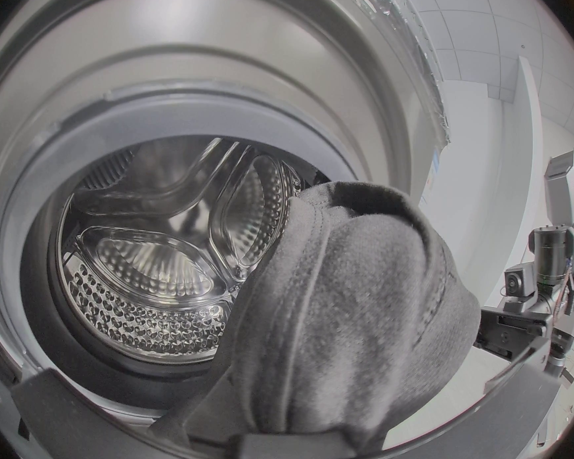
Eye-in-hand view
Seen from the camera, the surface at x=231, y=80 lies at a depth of 0.057 m.
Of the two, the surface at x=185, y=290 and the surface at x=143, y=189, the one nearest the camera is the surface at x=143, y=189.
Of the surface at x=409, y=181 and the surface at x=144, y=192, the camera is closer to the surface at x=409, y=181.
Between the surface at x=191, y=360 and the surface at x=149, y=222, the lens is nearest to the surface at x=191, y=360.
